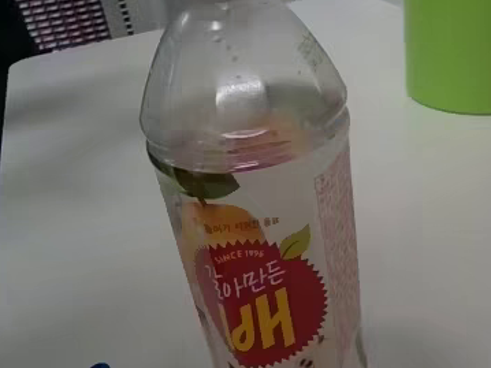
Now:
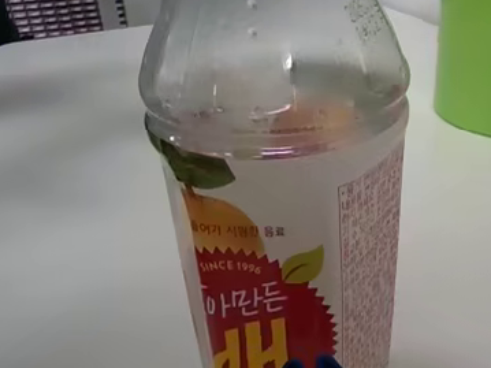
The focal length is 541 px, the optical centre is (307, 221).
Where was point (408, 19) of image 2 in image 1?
[390, 7]
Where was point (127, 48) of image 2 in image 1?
[132, 56]
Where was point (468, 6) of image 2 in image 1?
out of view
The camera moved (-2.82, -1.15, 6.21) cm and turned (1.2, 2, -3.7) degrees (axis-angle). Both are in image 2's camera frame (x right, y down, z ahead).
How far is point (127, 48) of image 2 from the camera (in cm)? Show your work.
Same point in image 1: (132, 56)
Lens distortion: small
Without the rotation = (132, 56) rotated by (-1.2, -2, 3.7) degrees = (123, 55)
Shift in y = 55 - 48 = 7 px, too small to triangulate
Depth by eye ≈ 72.4 cm
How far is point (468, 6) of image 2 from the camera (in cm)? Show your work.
Same point in image 1: out of view, so can't triangulate
Depth by eye ≈ 42.0 cm
